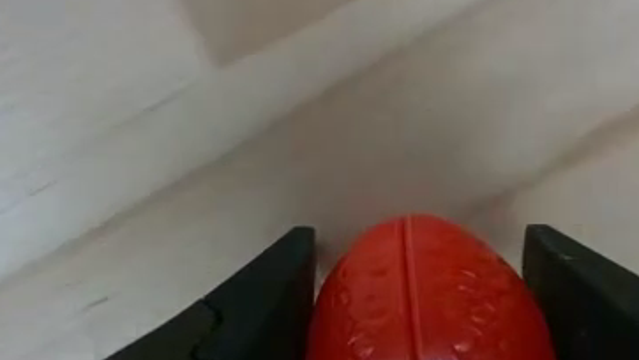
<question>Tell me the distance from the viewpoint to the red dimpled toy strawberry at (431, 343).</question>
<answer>76 mm</answer>
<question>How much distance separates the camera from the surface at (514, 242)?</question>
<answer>93 mm</answer>
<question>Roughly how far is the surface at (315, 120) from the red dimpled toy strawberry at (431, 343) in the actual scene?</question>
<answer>42 mm</answer>
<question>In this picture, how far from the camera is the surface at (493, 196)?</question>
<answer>103 mm</answer>
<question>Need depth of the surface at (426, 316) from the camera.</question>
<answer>78 mm</answer>
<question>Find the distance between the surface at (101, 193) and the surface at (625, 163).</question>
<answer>94 mm</answer>
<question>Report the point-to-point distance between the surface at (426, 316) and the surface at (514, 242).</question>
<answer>24 mm</answer>
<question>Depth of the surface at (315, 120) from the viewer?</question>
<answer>99 mm</answer>
